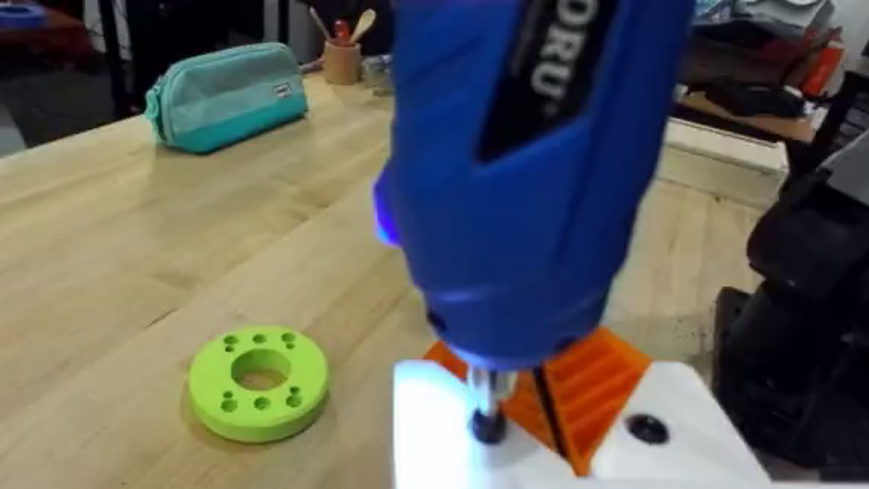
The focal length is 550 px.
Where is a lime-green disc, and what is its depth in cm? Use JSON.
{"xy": [256, 416], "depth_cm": 32.2}
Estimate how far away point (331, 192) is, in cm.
58.3
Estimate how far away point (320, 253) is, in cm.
49.1
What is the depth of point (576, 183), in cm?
7.2
